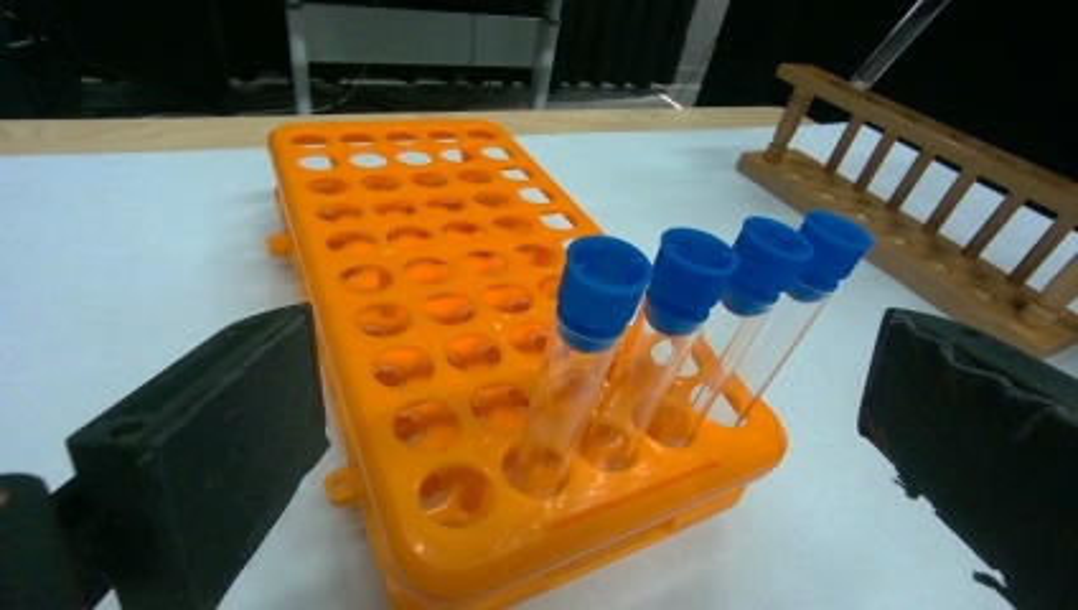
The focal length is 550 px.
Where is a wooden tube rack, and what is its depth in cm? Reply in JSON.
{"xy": [982, 296], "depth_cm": 33.8}
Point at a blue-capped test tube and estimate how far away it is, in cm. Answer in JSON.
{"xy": [608, 268], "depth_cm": 10.6}
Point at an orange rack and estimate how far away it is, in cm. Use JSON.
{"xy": [433, 222], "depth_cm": 23.0}
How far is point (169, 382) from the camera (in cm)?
6.4
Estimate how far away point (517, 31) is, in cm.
173.7
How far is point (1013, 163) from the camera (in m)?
0.309
